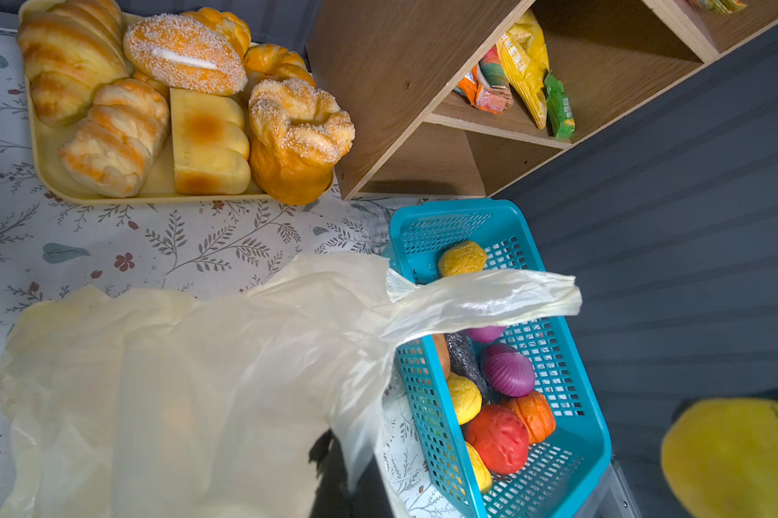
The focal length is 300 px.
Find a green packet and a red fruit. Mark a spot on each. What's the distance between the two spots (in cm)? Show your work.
Green packet: at (560, 115), depth ≈ 41.6 cm
Red fruit: at (497, 435), depth ≈ 36.7 cm
Gap across the image ≈ 40.2 cm
Depth gap = 41.6 − 36.7 = 4.9 cm
Total distance = √(gap across the image² + depth gap²) = √(40.2² + 4.9²) = 40.5 cm
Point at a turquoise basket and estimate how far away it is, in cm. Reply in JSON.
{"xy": [533, 500], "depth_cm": 34.2}
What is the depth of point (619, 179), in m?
0.49
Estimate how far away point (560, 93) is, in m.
0.42
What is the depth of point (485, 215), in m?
0.44
